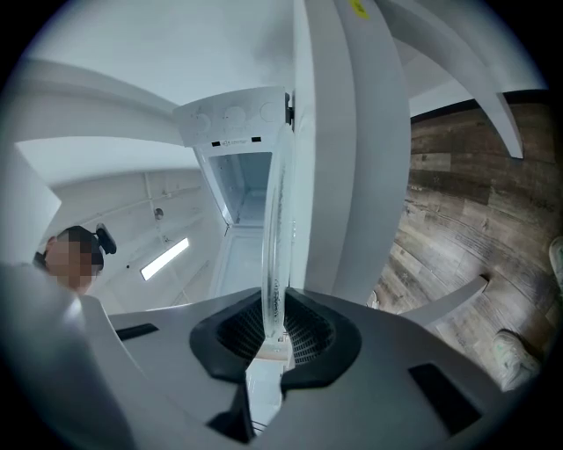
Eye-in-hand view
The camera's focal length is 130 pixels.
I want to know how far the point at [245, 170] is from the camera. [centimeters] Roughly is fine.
Roughly 60 centimeters.
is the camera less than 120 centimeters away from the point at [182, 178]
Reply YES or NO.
NO.
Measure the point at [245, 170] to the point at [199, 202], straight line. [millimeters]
Roughly 3563 millimeters.
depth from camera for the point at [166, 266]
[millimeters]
Roughly 2354 millimeters.
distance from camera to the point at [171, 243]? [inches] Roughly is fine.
Roughly 99 inches.
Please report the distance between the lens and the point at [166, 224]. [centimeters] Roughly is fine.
Roughly 232 centimeters.
